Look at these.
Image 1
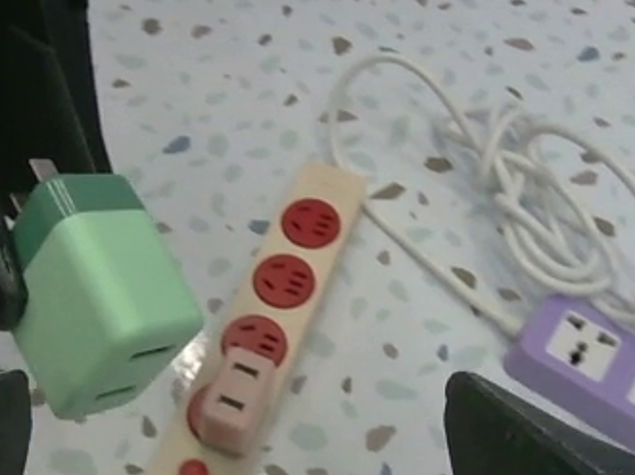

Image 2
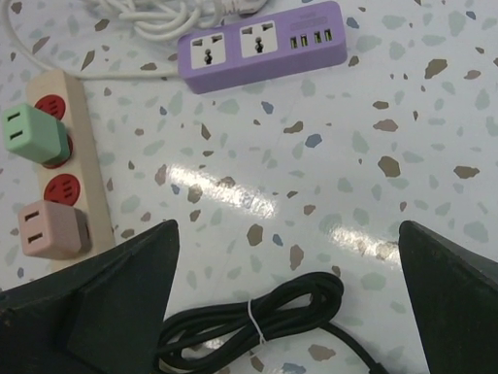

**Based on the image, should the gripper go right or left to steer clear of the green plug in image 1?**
right

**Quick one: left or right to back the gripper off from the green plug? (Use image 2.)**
right

